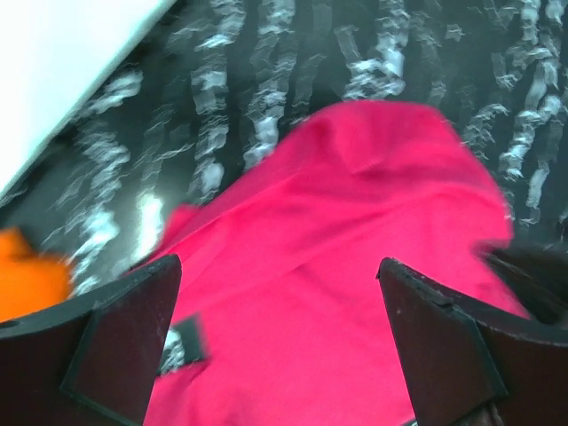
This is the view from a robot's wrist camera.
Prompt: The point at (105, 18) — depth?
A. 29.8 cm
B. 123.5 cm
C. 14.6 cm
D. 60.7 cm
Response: A.

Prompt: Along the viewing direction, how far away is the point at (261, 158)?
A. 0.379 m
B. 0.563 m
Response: A.

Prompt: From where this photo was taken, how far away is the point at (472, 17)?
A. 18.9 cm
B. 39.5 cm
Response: B.

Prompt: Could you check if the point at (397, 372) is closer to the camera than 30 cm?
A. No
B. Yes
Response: A.

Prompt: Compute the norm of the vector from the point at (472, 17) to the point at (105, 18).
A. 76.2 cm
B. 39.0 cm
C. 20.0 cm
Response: B.

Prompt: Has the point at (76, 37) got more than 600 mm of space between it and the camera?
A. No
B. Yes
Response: A.

